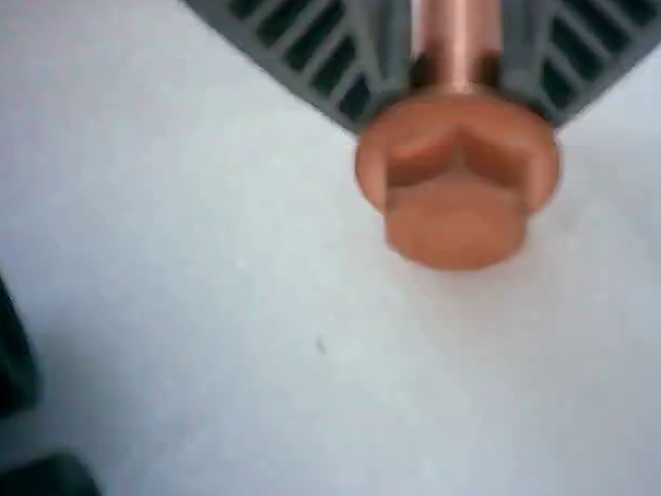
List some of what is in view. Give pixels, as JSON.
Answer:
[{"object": "copper bolt", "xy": [457, 190]}]

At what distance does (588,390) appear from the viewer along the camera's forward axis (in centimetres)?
17.3

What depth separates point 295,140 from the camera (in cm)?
12.5

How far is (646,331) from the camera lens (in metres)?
0.16

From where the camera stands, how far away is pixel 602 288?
5.91 inches
